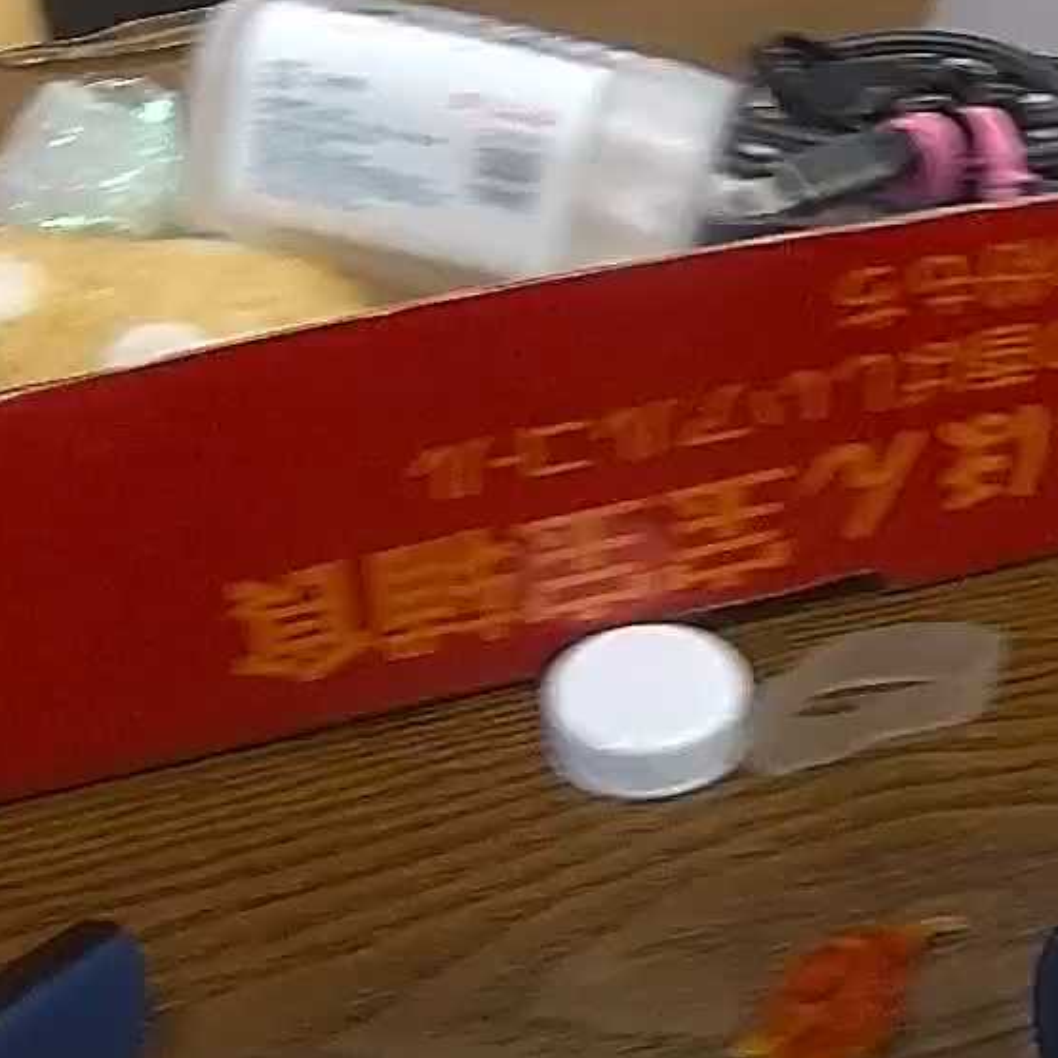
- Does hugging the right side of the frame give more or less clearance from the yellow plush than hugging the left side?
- More.
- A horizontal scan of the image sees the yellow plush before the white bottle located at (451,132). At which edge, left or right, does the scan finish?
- Right.
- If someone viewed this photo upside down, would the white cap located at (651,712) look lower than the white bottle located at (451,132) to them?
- No.
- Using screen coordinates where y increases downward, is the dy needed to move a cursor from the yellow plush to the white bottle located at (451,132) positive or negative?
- Negative.
